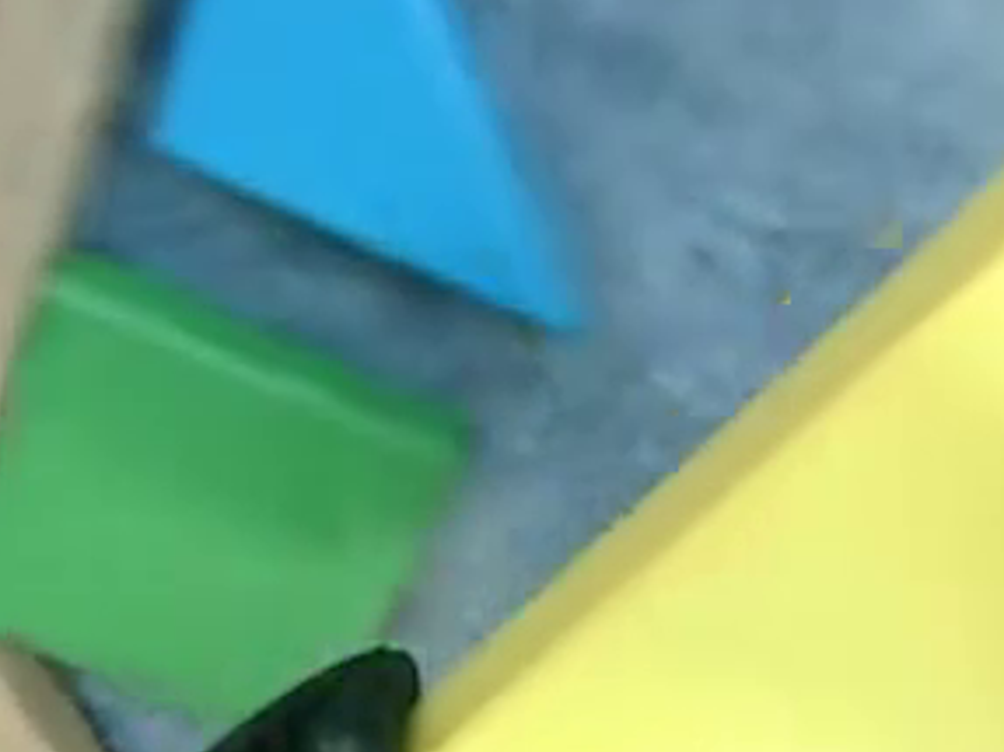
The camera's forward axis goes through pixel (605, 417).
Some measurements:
Operator: Express the location of the green square relative to the camera as a 3D vector in centimeters, with the axes being x right, y down, z forward.
Robot: [-3.4, 0.8, 13.1]
